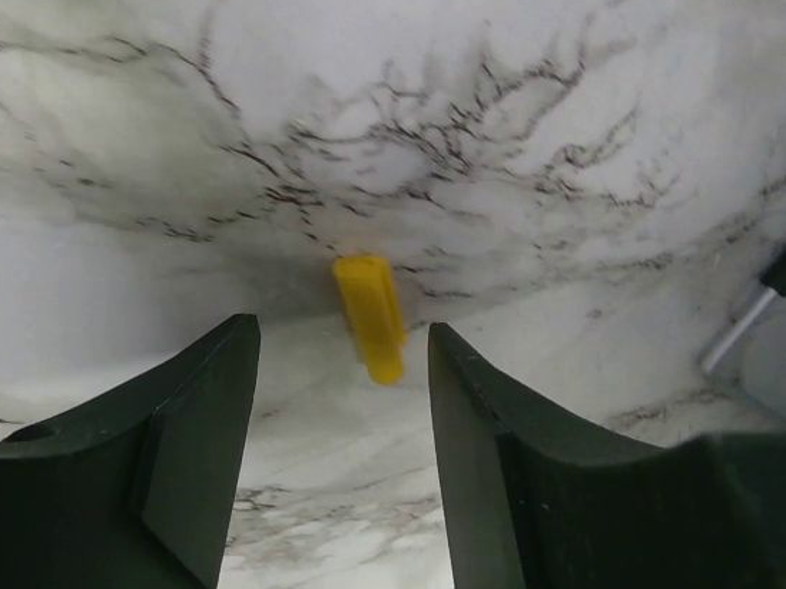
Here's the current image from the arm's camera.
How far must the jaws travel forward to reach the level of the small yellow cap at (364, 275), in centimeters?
1.2 centimeters
